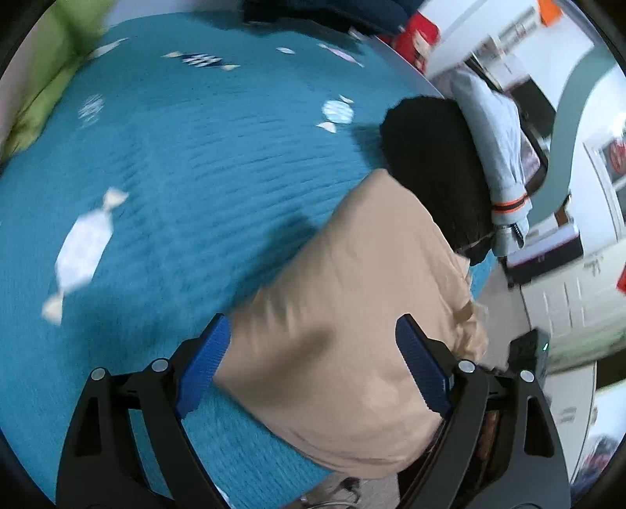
### From pixel (x=214, y=91), how far is the teal bedspread at pixel (x=195, y=165)?
around 7 in

### Find a black garment. Give the pixel, then the depth in inches.
(x=434, y=172), 13 in

### checking depth order, pixel (x=281, y=94) or pixel (x=164, y=189) nearer the camera?
pixel (x=164, y=189)

